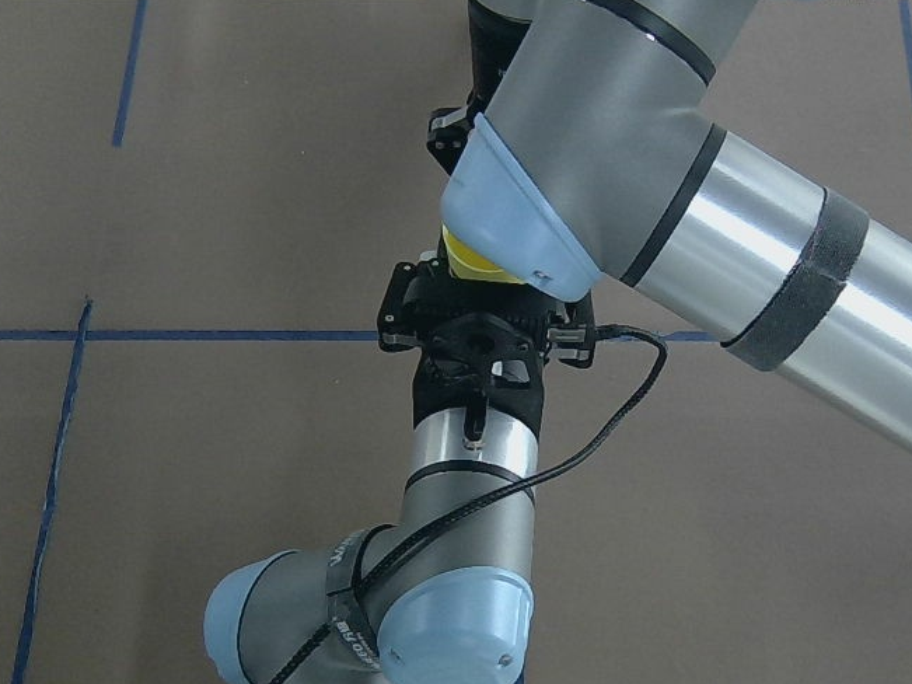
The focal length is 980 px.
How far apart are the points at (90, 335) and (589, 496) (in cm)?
47.8
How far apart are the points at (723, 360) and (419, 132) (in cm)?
38.2
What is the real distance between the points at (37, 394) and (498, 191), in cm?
64.9
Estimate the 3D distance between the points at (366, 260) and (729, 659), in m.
0.491
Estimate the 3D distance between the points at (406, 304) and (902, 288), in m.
0.337
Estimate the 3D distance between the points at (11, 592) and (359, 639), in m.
0.452
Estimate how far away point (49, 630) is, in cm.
79.8
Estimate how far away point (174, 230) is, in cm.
93.4
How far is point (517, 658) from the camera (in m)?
0.498
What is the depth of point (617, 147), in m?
0.380
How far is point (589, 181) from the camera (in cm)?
38.3
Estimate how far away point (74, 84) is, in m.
0.990
